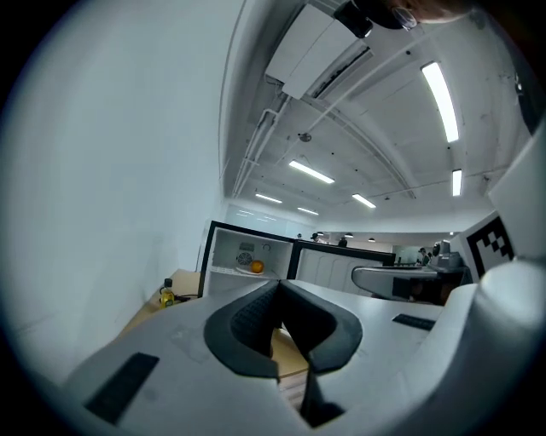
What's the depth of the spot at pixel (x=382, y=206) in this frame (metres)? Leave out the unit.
4.20

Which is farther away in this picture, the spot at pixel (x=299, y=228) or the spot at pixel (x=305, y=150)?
spot at pixel (x=299, y=228)

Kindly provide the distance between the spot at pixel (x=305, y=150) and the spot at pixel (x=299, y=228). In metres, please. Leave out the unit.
3.40

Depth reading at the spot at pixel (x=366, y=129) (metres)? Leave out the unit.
1.68

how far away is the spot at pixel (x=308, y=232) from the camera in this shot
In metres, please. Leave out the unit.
5.52

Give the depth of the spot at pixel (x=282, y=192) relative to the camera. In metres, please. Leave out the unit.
5.48

